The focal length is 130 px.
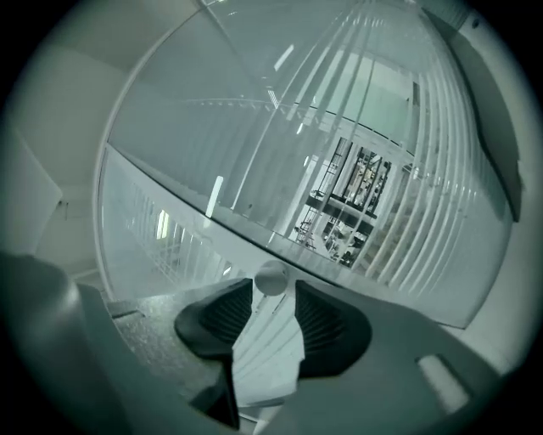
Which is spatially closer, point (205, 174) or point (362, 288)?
point (362, 288)

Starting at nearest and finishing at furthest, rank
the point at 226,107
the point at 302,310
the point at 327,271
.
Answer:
the point at 302,310 → the point at 327,271 → the point at 226,107

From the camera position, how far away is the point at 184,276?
0.661ft

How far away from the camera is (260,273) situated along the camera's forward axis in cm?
10.5

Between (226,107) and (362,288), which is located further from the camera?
(226,107)

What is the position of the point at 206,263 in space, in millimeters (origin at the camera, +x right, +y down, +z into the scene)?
(-105, 75, 184)

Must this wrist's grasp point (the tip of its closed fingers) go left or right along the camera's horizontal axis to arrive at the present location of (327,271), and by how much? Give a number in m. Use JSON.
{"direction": "right", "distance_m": 0.062}

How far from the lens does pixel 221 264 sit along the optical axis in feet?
0.58

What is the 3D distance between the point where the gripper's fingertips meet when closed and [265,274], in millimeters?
5

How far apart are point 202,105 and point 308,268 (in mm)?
298

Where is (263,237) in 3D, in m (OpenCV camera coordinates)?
(-0.010, 0.023, 0.138)

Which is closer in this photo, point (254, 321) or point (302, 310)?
point (302, 310)

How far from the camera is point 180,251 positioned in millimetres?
198

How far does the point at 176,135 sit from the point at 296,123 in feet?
0.69

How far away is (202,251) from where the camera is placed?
18.3 cm

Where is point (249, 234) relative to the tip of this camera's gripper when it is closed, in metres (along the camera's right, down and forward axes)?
(-0.018, -0.034, 0.031)

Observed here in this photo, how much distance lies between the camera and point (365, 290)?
0.337 ft

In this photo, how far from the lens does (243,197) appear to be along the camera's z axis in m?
0.15

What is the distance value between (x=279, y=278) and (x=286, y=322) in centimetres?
11.9

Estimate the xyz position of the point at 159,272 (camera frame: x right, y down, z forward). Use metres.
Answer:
(-0.260, 0.128, 0.222)

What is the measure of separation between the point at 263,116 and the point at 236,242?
0.527 feet

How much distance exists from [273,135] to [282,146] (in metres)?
0.02

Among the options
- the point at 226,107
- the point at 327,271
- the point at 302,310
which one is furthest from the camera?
the point at 226,107

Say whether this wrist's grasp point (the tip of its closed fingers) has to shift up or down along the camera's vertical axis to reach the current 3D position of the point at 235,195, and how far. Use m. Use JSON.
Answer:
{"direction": "up", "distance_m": 0.079}

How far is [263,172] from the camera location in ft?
0.48

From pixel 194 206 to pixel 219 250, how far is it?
66 millimetres

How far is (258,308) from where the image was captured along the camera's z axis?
167 millimetres
